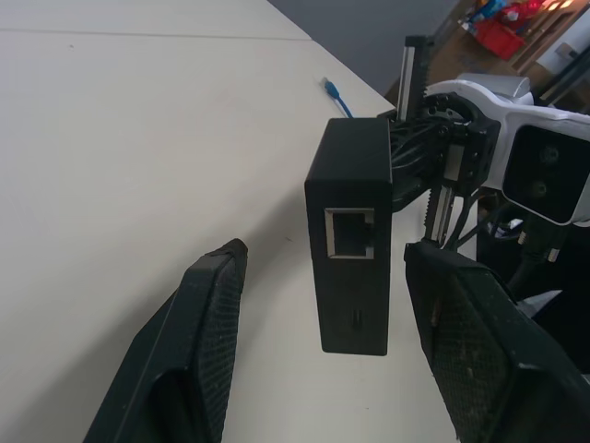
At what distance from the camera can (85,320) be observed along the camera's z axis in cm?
14.4

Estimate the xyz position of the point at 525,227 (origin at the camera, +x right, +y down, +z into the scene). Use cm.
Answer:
(13.9, 0.3, 21.6)

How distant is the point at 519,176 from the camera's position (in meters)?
0.179

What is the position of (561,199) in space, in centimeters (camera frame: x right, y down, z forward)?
(12.3, -1.1, 16.6)

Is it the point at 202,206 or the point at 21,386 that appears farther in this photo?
the point at 202,206

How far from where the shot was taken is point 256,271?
0.213 m

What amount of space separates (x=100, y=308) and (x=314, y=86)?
414 millimetres

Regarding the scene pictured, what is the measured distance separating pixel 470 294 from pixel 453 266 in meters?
0.011

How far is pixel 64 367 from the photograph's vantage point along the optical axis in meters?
0.131

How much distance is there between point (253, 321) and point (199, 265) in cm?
11.5

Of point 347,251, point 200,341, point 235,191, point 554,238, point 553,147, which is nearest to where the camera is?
point 200,341

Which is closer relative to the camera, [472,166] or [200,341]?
[200,341]

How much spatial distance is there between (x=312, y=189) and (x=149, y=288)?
0.113m

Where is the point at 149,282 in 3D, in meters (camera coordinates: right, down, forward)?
(-0.068, 0.028, 0.170)

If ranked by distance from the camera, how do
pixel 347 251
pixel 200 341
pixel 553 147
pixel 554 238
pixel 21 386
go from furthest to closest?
pixel 554 238, pixel 553 147, pixel 21 386, pixel 347 251, pixel 200 341

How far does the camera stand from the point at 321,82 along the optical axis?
51.0cm

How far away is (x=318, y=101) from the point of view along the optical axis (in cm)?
45.3

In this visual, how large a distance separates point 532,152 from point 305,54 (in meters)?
0.454

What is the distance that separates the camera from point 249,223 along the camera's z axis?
0.238m

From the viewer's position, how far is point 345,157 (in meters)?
0.100

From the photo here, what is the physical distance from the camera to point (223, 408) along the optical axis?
75 mm

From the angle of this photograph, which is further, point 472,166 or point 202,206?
point 202,206
